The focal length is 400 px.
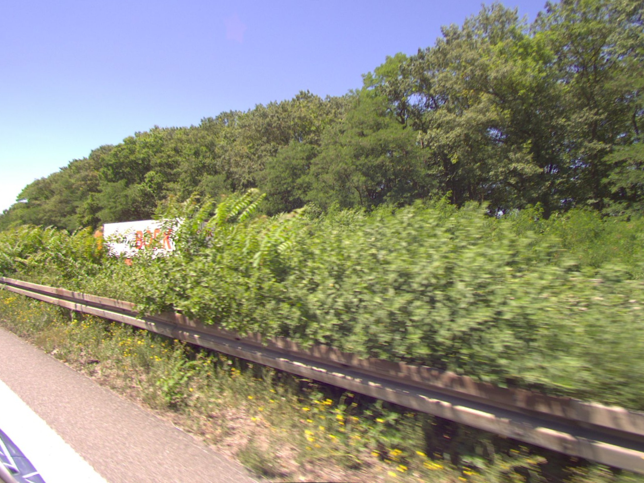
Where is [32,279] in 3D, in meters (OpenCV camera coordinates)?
(-6.77, 0.86, 9.30)

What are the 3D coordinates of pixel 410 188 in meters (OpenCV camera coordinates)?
(8.79, -5.17, 40.13)

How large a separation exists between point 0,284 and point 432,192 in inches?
1366

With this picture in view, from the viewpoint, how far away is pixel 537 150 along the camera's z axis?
36.0m

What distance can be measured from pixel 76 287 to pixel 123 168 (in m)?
74.3

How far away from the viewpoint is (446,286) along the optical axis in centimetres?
270

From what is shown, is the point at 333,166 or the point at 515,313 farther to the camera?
the point at 333,166

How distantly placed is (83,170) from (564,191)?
81789 mm

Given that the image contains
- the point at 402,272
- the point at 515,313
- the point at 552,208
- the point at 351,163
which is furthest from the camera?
the point at 351,163

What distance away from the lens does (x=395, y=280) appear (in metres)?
3.20

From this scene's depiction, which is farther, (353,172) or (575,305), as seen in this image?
(353,172)

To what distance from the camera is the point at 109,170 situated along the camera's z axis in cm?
7457

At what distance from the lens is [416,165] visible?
127ft

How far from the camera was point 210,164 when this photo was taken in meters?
59.0

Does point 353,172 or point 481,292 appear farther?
point 353,172

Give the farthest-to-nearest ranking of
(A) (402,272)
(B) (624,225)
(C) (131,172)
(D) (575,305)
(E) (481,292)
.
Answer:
(C) (131,172) → (B) (624,225) → (A) (402,272) → (E) (481,292) → (D) (575,305)

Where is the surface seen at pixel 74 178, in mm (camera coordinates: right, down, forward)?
(-47311, -11733, 76165)

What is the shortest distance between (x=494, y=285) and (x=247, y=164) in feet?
174

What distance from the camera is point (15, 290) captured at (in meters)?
9.21

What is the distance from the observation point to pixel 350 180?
37.9m

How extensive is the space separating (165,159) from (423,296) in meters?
72.5

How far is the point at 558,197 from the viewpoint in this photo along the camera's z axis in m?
33.9

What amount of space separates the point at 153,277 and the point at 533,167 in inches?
1262
